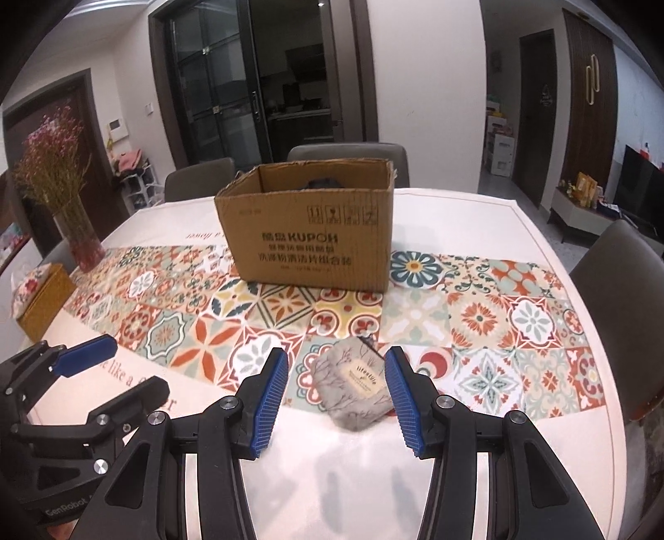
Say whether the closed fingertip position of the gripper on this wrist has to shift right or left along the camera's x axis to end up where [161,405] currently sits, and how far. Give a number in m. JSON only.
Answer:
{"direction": "left", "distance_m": 0.098}

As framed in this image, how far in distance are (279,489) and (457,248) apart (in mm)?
447

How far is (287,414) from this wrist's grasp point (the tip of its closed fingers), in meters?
0.158

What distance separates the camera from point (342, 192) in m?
0.264

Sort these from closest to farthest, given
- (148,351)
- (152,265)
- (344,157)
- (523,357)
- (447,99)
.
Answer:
(523,357)
(148,351)
(152,265)
(344,157)
(447,99)

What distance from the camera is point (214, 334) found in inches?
13.01

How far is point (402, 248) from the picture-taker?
1.427 ft

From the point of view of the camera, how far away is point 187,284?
42.3 centimetres

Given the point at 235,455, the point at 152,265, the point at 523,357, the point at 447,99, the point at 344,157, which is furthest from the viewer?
the point at 447,99

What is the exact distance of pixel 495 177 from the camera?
2714 millimetres

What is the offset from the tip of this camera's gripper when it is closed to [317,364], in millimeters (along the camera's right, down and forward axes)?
(-21, 47, 135)

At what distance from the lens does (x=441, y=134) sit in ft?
3.657

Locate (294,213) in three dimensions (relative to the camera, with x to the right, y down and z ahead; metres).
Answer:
(-0.050, -0.087, 0.294)

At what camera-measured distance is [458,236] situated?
17.78 inches

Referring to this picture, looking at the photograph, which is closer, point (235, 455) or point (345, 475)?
point (235, 455)

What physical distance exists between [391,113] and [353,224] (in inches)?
47.65

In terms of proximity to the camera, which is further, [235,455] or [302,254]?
[302,254]

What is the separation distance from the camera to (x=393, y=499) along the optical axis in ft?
0.548

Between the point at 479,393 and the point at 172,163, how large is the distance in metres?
2.283

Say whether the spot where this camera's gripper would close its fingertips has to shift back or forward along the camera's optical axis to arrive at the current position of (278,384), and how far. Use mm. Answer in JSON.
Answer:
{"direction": "back", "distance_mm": 27}

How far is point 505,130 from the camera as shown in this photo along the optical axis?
2.454m

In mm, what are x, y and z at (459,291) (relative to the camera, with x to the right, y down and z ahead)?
(182, 8, 346)

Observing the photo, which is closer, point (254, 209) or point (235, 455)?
point (235, 455)

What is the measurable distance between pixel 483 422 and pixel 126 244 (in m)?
0.939

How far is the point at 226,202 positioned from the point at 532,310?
0.462m

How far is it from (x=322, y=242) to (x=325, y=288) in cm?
8.4

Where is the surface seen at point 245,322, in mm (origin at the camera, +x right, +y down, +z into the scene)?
(-127, 51, 343)
